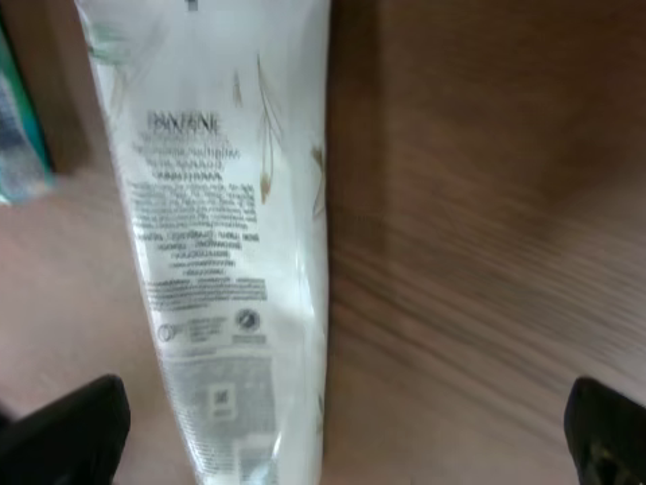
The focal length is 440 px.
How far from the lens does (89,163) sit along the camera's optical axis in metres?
0.186

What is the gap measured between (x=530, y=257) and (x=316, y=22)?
8.1 centimetres

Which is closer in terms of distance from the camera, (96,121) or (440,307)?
(440,307)

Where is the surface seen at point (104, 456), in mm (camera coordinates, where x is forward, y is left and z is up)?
(89, 44, -43)

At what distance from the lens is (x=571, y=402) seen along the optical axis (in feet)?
0.299

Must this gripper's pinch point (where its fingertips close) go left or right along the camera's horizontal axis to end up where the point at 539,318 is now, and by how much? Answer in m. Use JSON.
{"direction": "right", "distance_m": 0.057}

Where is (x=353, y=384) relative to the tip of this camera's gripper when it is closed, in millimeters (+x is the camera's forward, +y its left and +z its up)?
(75, -8, -21)

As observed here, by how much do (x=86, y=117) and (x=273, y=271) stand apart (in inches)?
4.15

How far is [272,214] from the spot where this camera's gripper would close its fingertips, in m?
0.055

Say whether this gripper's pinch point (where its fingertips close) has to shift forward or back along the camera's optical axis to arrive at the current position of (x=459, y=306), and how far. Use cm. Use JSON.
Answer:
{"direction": "forward", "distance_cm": 3.6}

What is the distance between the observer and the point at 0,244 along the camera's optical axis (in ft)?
0.861

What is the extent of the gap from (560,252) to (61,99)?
0.617 ft

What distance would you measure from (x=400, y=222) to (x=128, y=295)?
15.3 centimetres

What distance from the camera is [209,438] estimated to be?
0.509 feet

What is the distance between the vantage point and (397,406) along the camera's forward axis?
16.3 cm

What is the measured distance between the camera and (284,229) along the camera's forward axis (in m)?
0.127

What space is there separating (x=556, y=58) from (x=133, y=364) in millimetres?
248

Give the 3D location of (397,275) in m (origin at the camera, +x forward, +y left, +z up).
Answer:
(0.137, -0.024, -0.010)

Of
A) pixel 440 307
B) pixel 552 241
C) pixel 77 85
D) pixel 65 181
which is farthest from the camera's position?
pixel 65 181

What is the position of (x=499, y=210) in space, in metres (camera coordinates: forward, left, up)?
(0.112, -0.046, 0.008)

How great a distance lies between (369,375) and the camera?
163 mm

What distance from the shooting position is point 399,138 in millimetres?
116

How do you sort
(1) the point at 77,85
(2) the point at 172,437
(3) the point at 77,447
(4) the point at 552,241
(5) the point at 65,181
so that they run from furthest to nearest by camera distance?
(2) the point at 172,437 → (5) the point at 65,181 → (1) the point at 77,85 → (4) the point at 552,241 → (3) the point at 77,447

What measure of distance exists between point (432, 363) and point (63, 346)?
248 millimetres

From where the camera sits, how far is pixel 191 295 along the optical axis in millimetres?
135

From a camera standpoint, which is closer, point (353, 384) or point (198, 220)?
point (198, 220)

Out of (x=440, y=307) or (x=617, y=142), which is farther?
(x=440, y=307)
